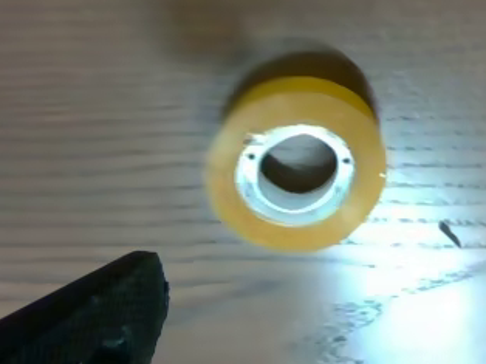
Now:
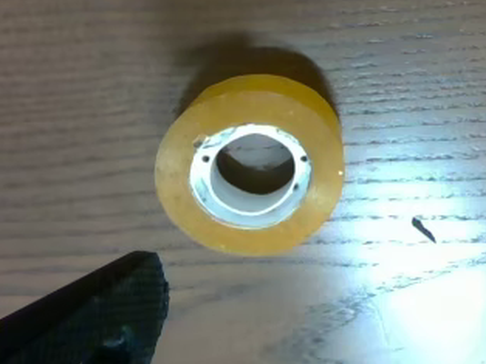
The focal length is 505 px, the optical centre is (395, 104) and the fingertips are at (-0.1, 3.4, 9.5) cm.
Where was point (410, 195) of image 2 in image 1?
[440, 200]
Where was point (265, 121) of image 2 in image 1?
[314, 122]
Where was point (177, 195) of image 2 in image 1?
[224, 191]
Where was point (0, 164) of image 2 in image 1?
[40, 153]
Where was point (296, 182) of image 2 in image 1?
[337, 182]
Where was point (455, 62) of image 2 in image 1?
out of view
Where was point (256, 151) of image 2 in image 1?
[295, 150]
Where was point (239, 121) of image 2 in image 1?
[289, 121]
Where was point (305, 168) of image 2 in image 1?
[348, 169]
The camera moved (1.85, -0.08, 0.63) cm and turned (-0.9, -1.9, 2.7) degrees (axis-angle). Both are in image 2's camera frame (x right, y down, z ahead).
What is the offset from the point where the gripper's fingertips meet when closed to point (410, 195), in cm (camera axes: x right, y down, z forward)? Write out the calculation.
In image 1: (440, 200)
Lens distortion: small
With the camera's turn undone = (440, 200) rotated by (0.9, 1.9, -2.7) degrees = (461, 190)
Shift in x = 461 - 410 = 51 px
Pixels from centre = 461 - 395 = 66 px
Depth = (focal length * move right - pixels from centre * move ahead) / shift = (505 * 1.85 - 66 * 0.63) / 51 = (934.25 - 41.58) / 51 = 892.67 / 51 = 17.5 cm
Right of the camera = (x - centre x) * depth / focal length = (410 - 395) * 17.5 / 505 = 0.5 cm
Down from the camera = (y - centre y) * depth / focal length = (195 - 104) * 17.5 / 505 = 3.2 cm
Offset = (right, down, depth) - fingertips = (0.5, 3.2, 17.5) - (-0.1, 3.4, 9.5) = (0.6, -0.2, 8.0) cm
Between the fingers? no
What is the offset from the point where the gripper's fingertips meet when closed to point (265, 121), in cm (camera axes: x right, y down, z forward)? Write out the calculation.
In image 1: (314, 122)
Lens distortion: small
With the camera's turn undone = (314, 122) rotated by (0.9, 1.9, -2.7) degrees = (332, 117)
Shift in x = 332 - 265 = 67 px
Pixels from centre = 332 - 395 = -63 px
Depth = (focal length * move right - pixels from centre * move ahead) / shift = (505 * 1.85 - (-63) * 0.63) / 67 = (934.25 - (-39.69)) / 67 = 973.94 / 67 = 14.5 cm
Right of the camera = (x - centre x) * depth / focal length = (265 - 395) * 14.5 / 505 = -3.7 cm
Down from the camera = (y - centre y) * depth / focal length = (121 - 104) * 14.5 / 505 = 0.5 cm
Offset = (right, down, depth) - fingertips = (-3.7, 0.5, 14.5) - (-0.1, 3.4, 9.5) = (-3.6, -2.9, 5.0) cm
Between the fingers? no
